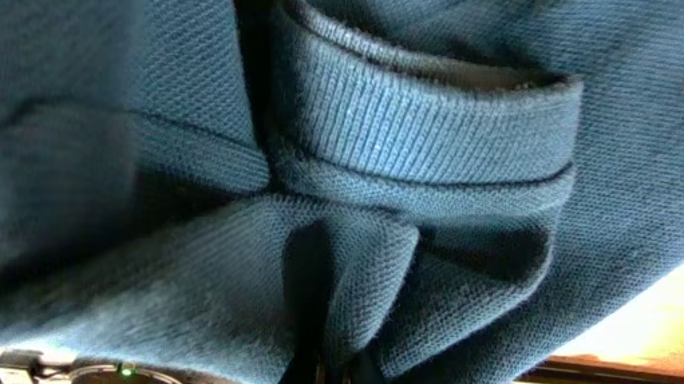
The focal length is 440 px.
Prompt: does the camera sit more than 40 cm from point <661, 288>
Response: Nope

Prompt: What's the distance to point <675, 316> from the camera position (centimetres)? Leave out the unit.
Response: 28.1

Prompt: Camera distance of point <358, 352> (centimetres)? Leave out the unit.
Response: 8.2

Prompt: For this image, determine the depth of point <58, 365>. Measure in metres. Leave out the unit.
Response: 0.251

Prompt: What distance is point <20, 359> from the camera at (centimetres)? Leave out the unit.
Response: 24.5

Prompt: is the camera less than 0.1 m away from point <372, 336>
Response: Yep

